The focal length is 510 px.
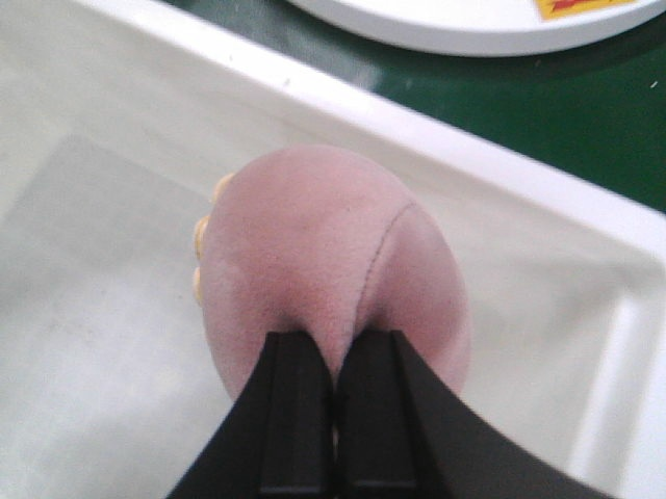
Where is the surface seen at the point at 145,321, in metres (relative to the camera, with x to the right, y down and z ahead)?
(-0.131, 0.062, 0.362)

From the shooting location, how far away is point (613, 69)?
389 millimetres

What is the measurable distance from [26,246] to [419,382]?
37.7 centimetres

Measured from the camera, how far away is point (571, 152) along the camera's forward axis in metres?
0.38

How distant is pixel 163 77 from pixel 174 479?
0.817 feet

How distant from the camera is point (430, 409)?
3.16 inches

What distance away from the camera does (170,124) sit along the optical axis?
278mm

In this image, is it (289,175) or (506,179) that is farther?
(506,179)

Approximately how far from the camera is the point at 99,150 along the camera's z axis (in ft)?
1.29

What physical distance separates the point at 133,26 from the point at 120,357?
9.28 inches

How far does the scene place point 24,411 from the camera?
34.4 centimetres

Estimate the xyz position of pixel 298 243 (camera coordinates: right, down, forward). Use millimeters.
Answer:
(-8, 3, 120)

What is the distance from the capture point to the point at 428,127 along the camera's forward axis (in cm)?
18.9

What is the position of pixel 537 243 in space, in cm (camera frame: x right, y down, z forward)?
(8.1, 0.4, 20.5)

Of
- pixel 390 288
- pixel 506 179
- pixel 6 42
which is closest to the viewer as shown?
pixel 390 288

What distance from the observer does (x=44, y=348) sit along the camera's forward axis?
358 millimetres

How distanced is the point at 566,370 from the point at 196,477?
170 mm

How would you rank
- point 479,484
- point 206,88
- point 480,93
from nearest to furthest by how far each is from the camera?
point 479,484, point 206,88, point 480,93

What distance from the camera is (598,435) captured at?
0.544 ft

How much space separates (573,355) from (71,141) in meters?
0.37

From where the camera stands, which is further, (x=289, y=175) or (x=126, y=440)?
(x=126, y=440)

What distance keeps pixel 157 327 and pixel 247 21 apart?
25.8 cm

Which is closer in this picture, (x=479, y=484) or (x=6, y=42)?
(x=479, y=484)
